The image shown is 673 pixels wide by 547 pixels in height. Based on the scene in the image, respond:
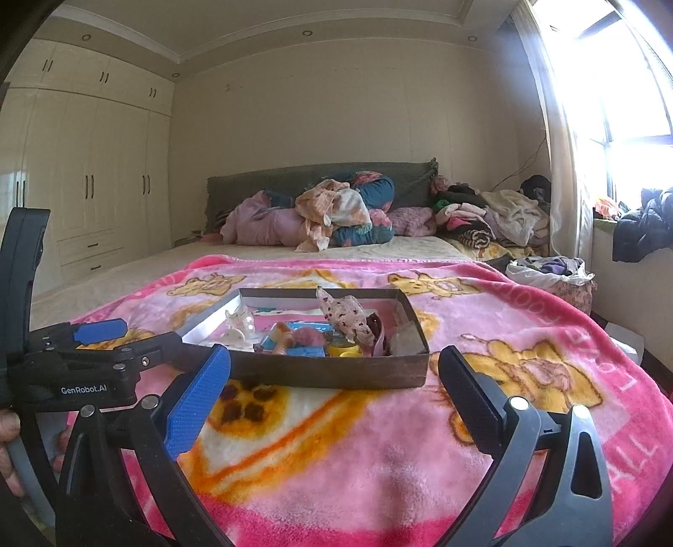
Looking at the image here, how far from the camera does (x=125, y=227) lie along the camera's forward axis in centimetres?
196.0

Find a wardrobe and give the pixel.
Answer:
(93, 181)

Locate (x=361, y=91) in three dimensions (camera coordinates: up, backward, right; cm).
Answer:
(178.9, -202.8, 26.2)

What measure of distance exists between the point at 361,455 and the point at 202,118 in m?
3.241

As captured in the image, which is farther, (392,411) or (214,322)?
(214,322)

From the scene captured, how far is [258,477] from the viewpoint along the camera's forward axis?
142mm

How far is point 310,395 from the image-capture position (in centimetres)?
23.4

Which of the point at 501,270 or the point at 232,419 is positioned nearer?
the point at 232,419

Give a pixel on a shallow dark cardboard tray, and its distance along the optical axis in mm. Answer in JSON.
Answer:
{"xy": [337, 373], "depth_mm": 238}

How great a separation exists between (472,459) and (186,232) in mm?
3110

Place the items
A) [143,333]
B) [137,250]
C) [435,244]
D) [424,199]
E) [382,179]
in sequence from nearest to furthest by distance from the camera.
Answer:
[143,333]
[435,244]
[382,179]
[424,199]
[137,250]

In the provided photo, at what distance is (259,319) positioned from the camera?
1.370ft

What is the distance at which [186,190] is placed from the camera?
8.141ft

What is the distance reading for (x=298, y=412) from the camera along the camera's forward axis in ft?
0.693

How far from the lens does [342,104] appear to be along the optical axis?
208.9 cm

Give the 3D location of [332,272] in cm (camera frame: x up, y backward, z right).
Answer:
(1.2, -71.6, -0.5)

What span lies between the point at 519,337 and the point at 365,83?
260.4cm

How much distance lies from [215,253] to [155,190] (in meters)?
1.877

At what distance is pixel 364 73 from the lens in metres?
1.967

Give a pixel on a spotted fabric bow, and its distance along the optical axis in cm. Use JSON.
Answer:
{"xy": [347, 318], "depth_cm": 28.8}
